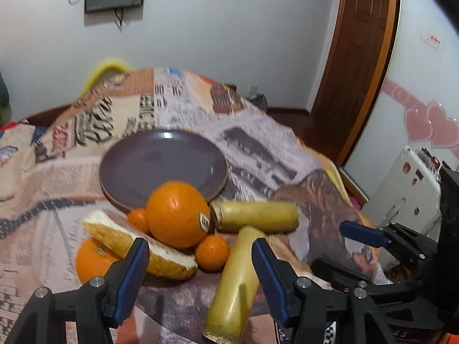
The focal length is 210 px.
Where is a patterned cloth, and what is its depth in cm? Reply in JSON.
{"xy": [267, 162], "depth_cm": 35.9}
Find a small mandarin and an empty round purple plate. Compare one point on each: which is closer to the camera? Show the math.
Small mandarin: at (138, 220), depth ≈ 21.1 cm
Empty round purple plate: at (164, 165), depth ≈ 31.9 cm
Compare the depths: 21.1 < 31.9
Closer to the camera: small mandarin
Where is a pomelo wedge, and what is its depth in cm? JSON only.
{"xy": [166, 261], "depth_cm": 16.3}
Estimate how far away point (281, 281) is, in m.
0.076
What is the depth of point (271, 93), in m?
1.854
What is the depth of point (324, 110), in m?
1.854
